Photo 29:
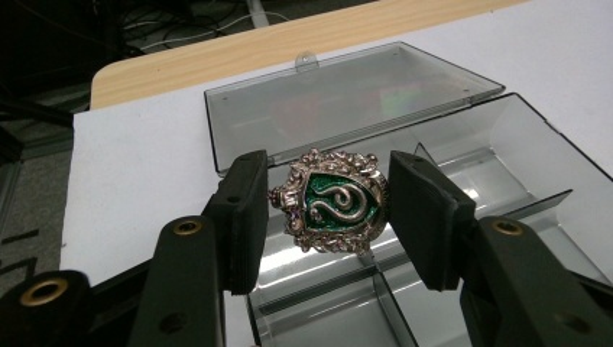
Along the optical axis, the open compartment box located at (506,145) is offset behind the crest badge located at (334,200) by 11 cm.
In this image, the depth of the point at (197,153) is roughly 23 cm.
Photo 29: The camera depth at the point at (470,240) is 7 cm.
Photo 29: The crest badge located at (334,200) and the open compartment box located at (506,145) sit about 17 cm from each other.
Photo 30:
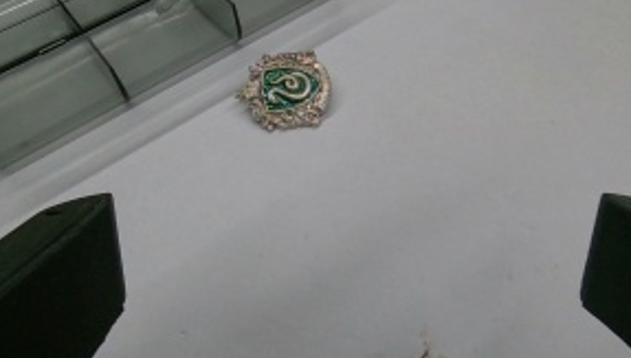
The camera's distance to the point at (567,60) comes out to 21 cm.
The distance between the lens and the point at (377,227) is 17 cm.
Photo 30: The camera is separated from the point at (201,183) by 19 cm.
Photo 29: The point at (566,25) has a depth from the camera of 30 cm.
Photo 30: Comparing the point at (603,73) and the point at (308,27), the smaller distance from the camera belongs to the point at (603,73).
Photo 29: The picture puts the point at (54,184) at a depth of 98 cm.
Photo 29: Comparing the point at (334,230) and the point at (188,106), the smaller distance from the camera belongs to the point at (334,230).
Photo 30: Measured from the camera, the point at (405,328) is 15 cm away.
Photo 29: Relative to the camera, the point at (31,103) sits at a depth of 98 cm.
